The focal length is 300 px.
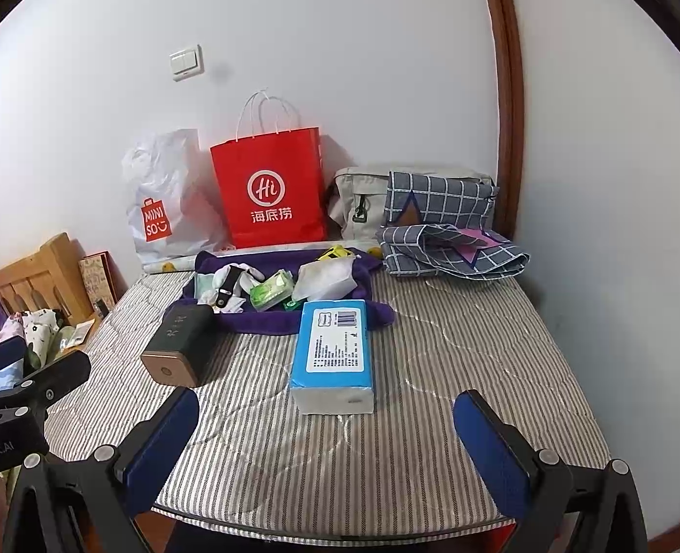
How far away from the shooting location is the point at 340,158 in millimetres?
714

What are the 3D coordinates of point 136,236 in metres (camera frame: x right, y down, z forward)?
(-0.518, -0.115, 0.636)

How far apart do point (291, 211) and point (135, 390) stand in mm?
484

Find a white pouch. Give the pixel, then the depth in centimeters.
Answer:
[326, 277], 48.5 centimeters

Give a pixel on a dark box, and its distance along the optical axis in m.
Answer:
[180, 346], 0.357 m

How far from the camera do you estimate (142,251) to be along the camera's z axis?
0.662m

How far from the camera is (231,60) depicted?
22.31 inches

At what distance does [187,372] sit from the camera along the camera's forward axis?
1.157ft

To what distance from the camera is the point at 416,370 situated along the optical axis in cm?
38.3

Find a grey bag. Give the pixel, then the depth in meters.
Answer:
[360, 202], 0.653 meters

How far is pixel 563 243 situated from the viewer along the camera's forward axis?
50.9 centimetres

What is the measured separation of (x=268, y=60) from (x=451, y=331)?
0.715m

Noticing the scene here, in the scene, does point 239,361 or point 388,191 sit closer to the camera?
point 239,361

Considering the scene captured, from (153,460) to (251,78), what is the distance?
78.0 cm

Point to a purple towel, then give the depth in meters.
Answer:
(267, 321), 0.450 meters

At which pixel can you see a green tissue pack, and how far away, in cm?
(271,290), 50.5 cm

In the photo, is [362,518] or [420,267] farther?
[420,267]

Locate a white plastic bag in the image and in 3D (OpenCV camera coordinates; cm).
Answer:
(160, 202), at (-40.9, -18.1, 58.8)

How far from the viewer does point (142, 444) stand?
0.063 meters

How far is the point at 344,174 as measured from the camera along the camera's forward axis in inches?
25.09

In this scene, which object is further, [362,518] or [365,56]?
[365,56]

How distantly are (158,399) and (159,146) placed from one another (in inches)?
21.11

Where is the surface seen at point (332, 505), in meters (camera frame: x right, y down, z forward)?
(-0.005, 0.227, 0.236)
